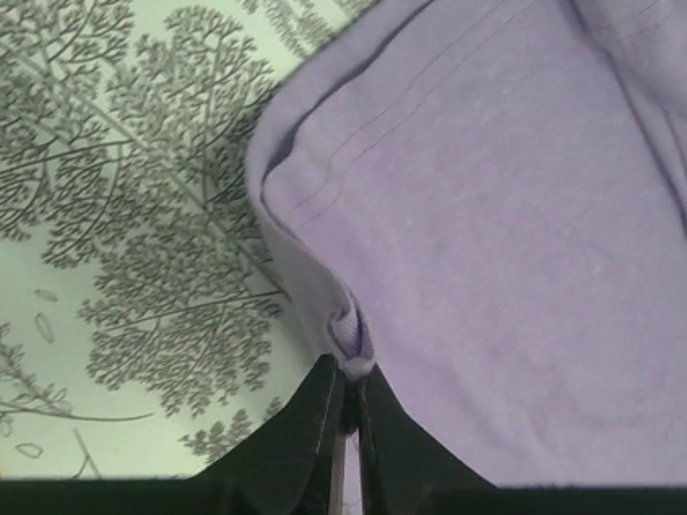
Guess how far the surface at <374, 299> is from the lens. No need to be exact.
roughly 206 mm
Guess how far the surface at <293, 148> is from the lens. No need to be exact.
roughly 180 mm
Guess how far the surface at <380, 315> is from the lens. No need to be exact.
roughly 208 mm
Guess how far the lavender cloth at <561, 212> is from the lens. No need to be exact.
roughly 227 mm
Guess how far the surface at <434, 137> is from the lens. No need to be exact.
roughly 199 mm
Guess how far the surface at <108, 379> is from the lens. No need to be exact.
roughly 185 mm
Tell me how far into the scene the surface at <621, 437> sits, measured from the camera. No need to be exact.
roughly 281 mm
